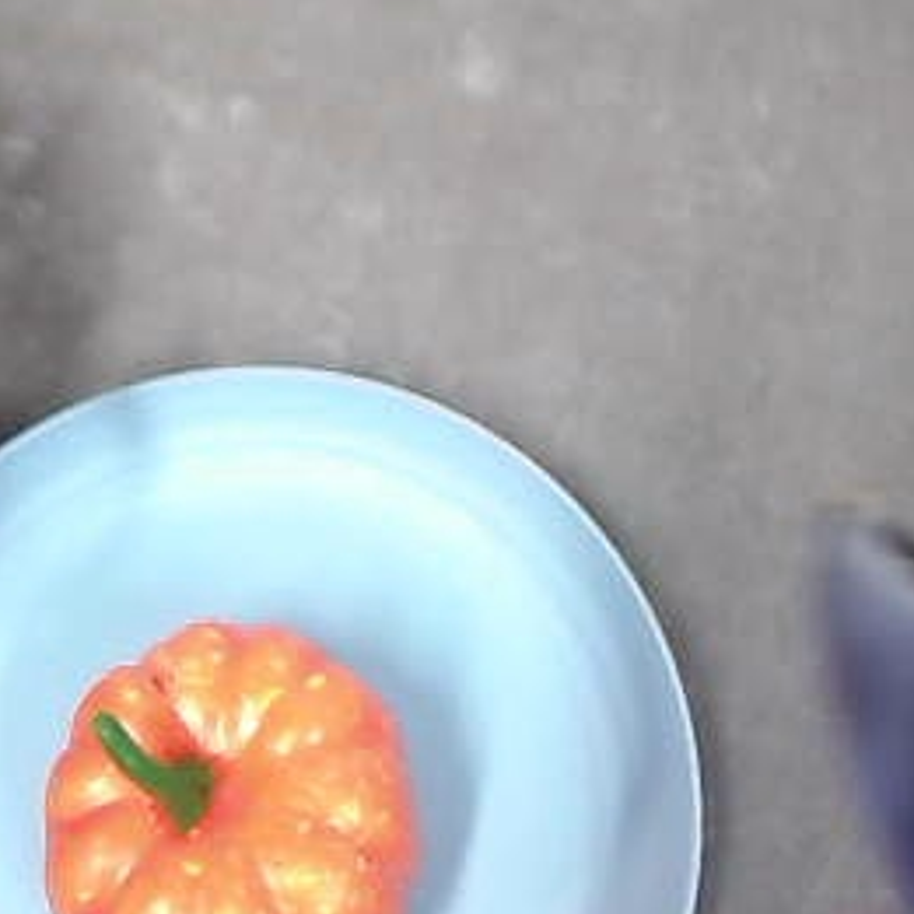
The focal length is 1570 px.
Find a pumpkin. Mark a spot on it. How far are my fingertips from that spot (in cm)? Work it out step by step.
Where the fingertips would meet: at (296, 544), depth ≈ 13.4 cm
Pumpkin: at (236, 810), depth ≈ 30.8 cm
Ahead = object depth - fingertip depth = 30.8 - 13.4 = 17.4 cm
Right of the fingertips ≈ -1.2 cm
Down from the fingertips ≈ 8.5 cm
Distance = √(ahead² + right² + down²) = √(17.4² + (-1.2)² + 8.5²) = 19.4 cm
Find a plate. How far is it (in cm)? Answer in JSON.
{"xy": [555, 628], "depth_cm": 37.7}
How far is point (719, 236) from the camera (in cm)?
44.6
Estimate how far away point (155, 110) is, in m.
0.487
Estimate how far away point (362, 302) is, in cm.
44.1
